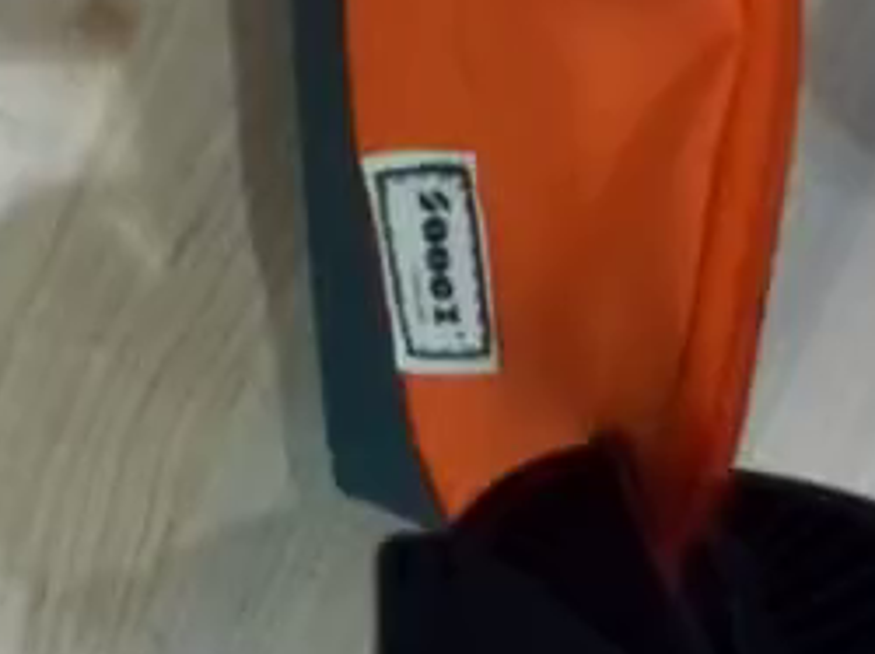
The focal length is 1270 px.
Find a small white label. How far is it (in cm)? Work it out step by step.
Position in the image: (421, 180)
Edges: (417, 152), (449, 373)
Apparent size = sqrt((449 - 417)^2 + (373 - 152)^2) = 223 px
Actual size ≈ 3.7 cm
Distance from the camera = focal length * actual size / apparent size = 1270 * 3.7 / 223 = 21.1 cm
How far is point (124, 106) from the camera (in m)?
0.24
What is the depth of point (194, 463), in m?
0.26
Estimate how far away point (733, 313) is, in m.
0.17
